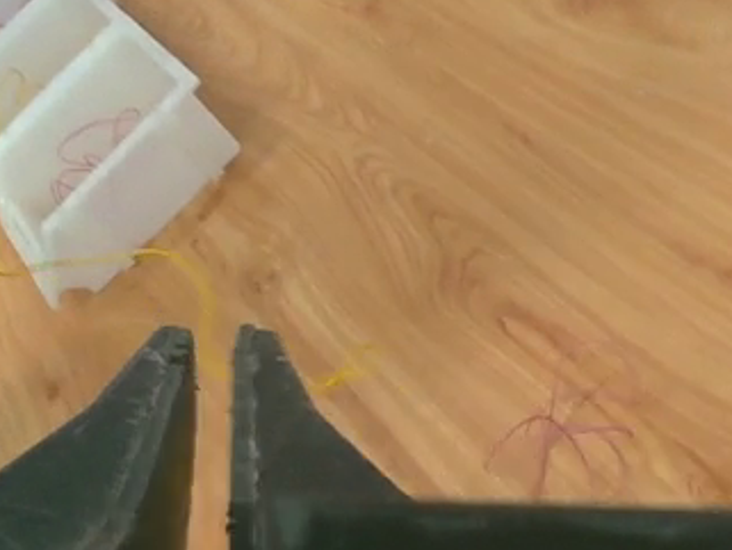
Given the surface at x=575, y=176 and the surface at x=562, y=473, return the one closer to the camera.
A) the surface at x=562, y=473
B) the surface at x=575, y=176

A)

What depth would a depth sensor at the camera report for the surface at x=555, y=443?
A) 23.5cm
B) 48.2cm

B)

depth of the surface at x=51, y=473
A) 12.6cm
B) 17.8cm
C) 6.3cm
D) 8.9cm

D)

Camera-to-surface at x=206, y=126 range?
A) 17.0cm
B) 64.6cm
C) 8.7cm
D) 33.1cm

B)

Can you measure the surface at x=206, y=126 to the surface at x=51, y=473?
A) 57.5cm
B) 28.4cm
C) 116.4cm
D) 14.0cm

A)

